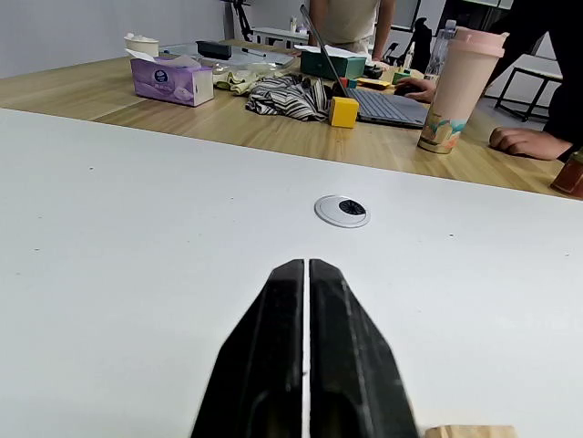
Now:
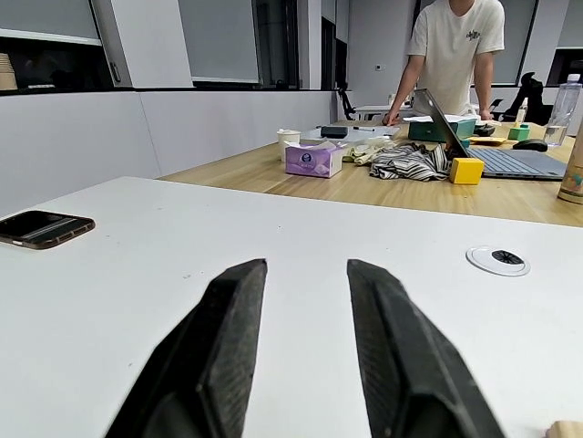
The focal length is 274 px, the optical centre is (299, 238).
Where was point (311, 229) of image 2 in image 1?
[139, 173]
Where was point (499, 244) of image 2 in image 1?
[350, 193]
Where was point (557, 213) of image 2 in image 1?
[412, 162]
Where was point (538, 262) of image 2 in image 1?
[379, 212]
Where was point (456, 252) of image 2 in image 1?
[307, 202]
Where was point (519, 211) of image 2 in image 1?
[381, 157]
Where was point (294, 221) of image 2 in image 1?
[118, 161]
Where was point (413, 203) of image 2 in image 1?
[282, 145]
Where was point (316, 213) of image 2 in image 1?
[154, 151]
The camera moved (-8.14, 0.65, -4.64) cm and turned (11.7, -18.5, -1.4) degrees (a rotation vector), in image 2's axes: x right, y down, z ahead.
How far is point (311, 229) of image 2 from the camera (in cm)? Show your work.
Same point in image 1: (139, 173)
Lens distortion: small
Corrected for the turn = (139, 173) rotated by (-11.7, 18.5, 1.4) degrees = (245, 232)
Disparity in x = 245 − 311 = -66 px
Pixels from centre = 245 − 299 = -54 px
Depth = (focal length × move right − pixels from centre × move ahead) / disparity = (274 × (-8.14) − (-54) × (-4.64)) / (-66) = (-2230.36 − 250.56) / (-66) = -2480.92 / (-66) = 37.6 cm
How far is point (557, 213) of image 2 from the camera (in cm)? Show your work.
Same point in image 1: (412, 162)
Lens distortion: small
Corrected for the turn = (412, 162) rotated by (-11.7, 18.5, 1.4) degrees = (531, 215)
Disparity in x = 531 − 557 = -26 px
Pixels from centre = 531 − 299 = 232 px
Depth = (focal length × move right − pixels from centre × move ahead) / disparity = (274 × (-8.14) − 232 × (-4.64)) / (-26) = (-2230.36 − (-1076.48)) / (-26) = -1153.88 / (-26) = 44.4 cm
